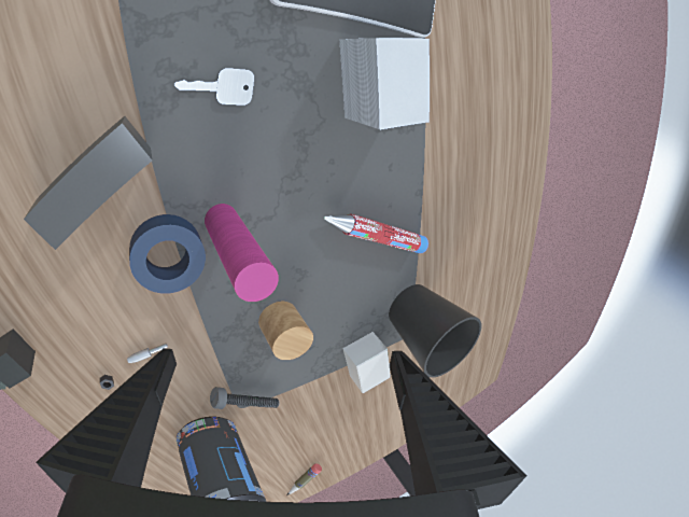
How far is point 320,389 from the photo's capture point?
0.433 m

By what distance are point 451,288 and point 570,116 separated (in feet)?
6.397

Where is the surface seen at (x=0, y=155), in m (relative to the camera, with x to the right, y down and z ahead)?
(-0.219, -0.068, 0.153)

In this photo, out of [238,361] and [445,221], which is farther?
[445,221]

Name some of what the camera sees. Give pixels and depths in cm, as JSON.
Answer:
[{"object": "cylinder", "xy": [240, 254], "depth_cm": 19.9}, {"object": "key", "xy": [225, 86], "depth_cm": 21.3}, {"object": "block", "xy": [88, 182], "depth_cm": 16.9}, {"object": "marker", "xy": [379, 233], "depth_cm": 32.6}, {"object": "plug", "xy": [144, 353], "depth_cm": 27.5}]

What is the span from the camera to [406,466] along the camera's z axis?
1584mm

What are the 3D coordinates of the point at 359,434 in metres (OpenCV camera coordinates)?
(0.028, 0.289, 0.554)

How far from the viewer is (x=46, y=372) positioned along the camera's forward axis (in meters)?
0.237

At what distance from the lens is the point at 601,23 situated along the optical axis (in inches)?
61.05

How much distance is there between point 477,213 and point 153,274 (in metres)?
0.355

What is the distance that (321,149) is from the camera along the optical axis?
0.277 m

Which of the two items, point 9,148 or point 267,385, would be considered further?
point 267,385

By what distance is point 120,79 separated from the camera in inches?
7.03

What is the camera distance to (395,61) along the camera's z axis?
21.8cm

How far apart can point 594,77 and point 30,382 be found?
2.704 meters

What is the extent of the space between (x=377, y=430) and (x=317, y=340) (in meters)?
0.298

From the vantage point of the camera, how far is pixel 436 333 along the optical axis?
0.350 m

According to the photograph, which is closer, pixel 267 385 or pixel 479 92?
pixel 479 92
